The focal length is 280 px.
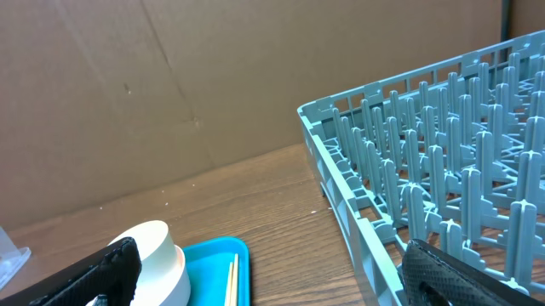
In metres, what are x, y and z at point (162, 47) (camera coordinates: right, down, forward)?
(-0.212, -0.206, 0.541)

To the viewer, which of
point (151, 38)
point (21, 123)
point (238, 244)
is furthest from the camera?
point (21, 123)

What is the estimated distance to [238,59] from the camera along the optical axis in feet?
1.834

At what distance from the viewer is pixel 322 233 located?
36.3cm

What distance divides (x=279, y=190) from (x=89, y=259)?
0.420m

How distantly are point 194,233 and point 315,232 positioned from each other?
0.203 metres

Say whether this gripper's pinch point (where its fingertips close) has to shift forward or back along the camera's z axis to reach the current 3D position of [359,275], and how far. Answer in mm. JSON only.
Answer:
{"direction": "forward", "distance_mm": 167}

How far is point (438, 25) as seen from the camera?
0.553 meters

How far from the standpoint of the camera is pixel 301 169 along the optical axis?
0.531 meters

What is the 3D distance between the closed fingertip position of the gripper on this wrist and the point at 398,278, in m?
0.106

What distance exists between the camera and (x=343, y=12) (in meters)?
0.534

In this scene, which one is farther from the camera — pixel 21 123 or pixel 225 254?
pixel 21 123

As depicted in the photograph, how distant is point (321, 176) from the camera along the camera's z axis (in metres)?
0.396

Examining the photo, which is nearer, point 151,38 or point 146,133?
point 151,38

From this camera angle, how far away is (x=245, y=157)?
649 millimetres

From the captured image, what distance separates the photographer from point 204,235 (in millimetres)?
435

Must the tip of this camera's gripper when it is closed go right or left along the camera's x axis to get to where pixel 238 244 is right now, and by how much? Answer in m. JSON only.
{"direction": "left", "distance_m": 0.041}

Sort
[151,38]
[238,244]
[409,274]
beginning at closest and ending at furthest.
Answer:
[409,274] → [238,244] → [151,38]

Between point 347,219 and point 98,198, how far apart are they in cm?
64.8

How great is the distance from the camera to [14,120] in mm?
584

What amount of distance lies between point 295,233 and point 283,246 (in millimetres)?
27

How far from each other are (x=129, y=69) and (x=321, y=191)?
1.462 feet

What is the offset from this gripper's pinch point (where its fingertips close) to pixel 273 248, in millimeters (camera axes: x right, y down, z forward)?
(5, 93, 269)

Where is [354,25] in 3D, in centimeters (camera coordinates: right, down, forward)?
(16.8, -25.0, 54.5)

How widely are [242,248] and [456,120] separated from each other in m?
0.312

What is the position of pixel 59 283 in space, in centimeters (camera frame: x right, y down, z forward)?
(-4.8, 3.0, 6.3)

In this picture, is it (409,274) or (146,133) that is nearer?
(409,274)
